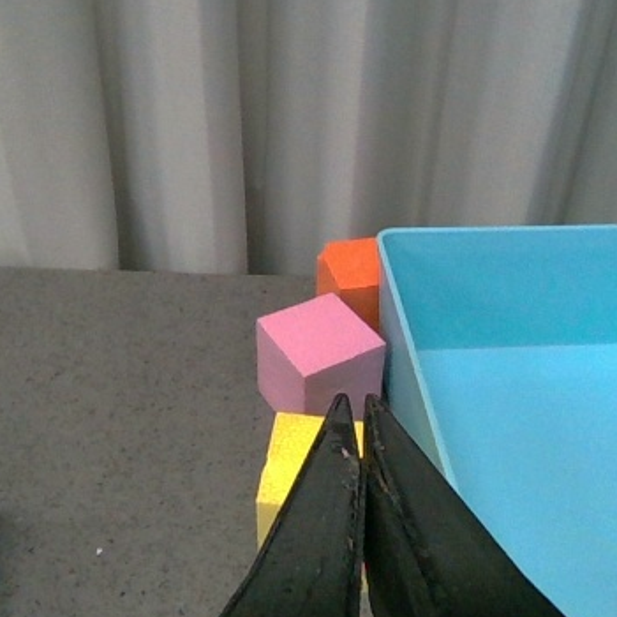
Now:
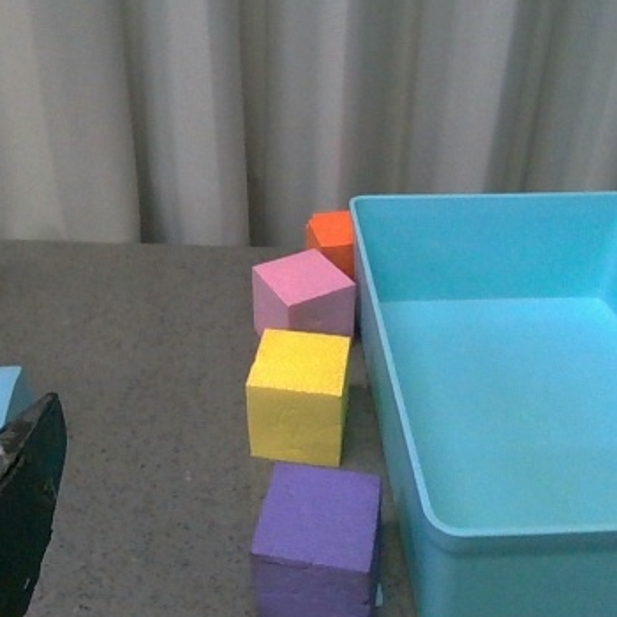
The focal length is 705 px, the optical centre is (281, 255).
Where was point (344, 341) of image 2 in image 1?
hidden
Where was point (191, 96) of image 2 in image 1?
[178, 98]
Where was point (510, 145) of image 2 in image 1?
[558, 156]
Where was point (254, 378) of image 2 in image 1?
[267, 488]
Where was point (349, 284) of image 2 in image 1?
[378, 343]
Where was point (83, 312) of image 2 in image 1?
[49, 366]
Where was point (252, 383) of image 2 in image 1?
[265, 496]
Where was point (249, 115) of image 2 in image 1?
[248, 119]
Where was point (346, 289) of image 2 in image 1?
[374, 351]
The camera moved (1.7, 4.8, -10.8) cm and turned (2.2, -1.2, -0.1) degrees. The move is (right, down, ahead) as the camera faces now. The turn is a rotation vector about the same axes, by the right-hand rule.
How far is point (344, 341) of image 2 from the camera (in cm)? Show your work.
Match in image 1: hidden, so can't triangulate
Depth ~ 46.4 cm
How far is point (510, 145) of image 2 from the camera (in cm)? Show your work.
Match in image 1: (558, 156)
Lens distortion: small
With the camera's turn undone = (558, 156) rotated by (-2.2, 1.2, 0.1) degrees = (574, 183)
Parallax in x = 574 - 510 = 64 px
Pixels from centre = 574 - 281 = 293 px
Depth = (focal length * move right - pixels from centre * move ahead) / parallax = (705 * 1.7 - 293 * (-10.8)) / 64 = (1198.5 - (-3164.4)) / 64 = 4362.9 / 64 = 68.2 cm
